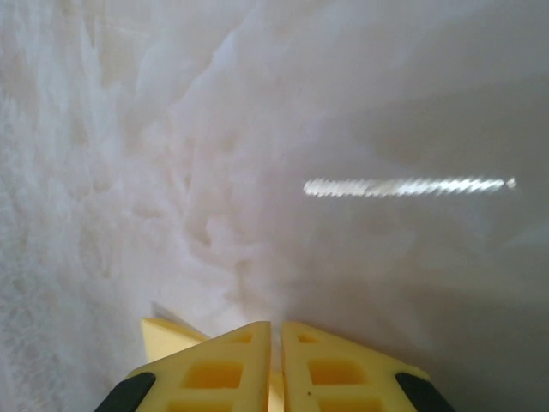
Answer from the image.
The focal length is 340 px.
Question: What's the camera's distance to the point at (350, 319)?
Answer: 0.082 m

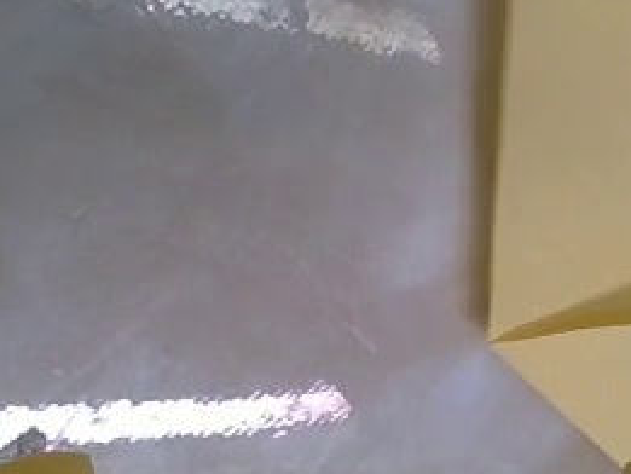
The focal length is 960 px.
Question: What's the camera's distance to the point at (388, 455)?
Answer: 0.156 m

